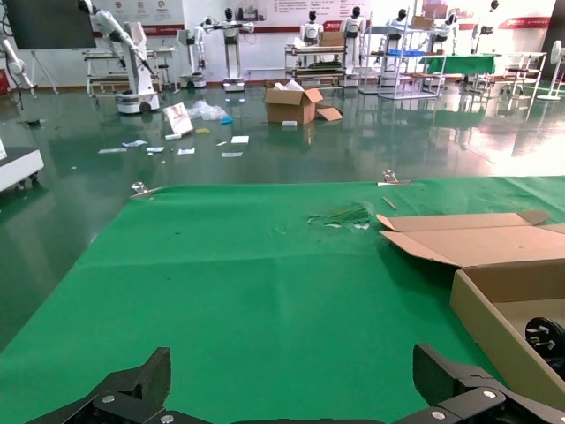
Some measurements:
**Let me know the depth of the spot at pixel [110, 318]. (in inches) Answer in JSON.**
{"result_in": 17.3}

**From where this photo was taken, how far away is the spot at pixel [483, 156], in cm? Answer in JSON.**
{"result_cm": 304.6}

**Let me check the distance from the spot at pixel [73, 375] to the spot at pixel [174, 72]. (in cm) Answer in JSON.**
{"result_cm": 574.0}

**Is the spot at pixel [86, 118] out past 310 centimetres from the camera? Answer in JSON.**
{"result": true}

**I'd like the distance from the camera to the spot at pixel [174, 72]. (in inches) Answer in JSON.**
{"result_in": 212.9}

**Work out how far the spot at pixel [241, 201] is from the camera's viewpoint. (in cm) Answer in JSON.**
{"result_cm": 75.7}

